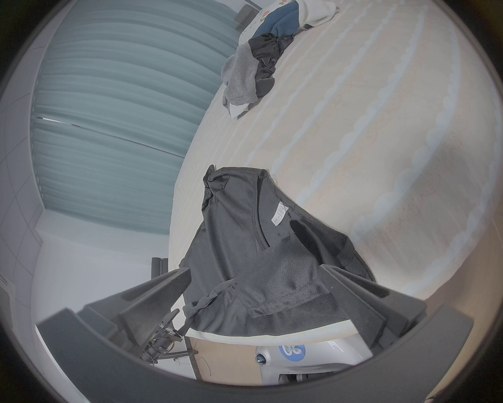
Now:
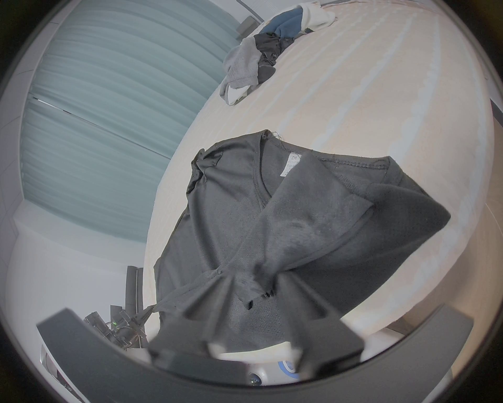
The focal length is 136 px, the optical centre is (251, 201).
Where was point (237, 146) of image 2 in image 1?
[239, 177]
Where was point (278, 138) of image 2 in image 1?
[271, 181]
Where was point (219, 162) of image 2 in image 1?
[227, 186]
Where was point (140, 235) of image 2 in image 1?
[161, 228]
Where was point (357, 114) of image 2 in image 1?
[340, 174]
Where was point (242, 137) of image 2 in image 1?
[243, 171]
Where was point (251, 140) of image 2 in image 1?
[250, 177]
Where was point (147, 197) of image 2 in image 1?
[165, 193]
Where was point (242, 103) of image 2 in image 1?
[244, 119]
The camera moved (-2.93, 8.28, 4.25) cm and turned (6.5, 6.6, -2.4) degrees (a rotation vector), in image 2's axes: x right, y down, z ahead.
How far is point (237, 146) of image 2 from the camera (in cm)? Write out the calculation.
Same point in image 1: (239, 177)
Lens distortion: small
Corrected for the turn = (239, 177) rotated by (-6.5, -6.6, 2.4) degrees = (224, 192)
Parallax in y = 192 − 146 = 46 px
Pixels from centre = 192 − 201 = -9 px
Depth = (focal length × move down − pixels from centre × move ahead) / parallax = (136 × 8.28 − (-9) × 4.25) / 46 = (1126.08 − (-38.25)) / 46 = 1164.33 / 46 = 25.3 cm
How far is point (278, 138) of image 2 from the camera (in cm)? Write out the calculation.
Same point in image 1: (271, 181)
Lens distortion: small
Corrected for the turn = (271, 181) rotated by (-6.5, -6.6, 2.4) degrees = (256, 197)
Parallax in y = 197 − 138 = 59 px
Pixels from centre = 197 − 201 = -4 px
Depth = (focal length × move down − pixels from centre × move ahead) / parallax = (136 × 8.28 − (-4) × 4.25) / 59 = (1126.08 − (-17)) / 59 = 1143.08 / 59 = 19.4 cm
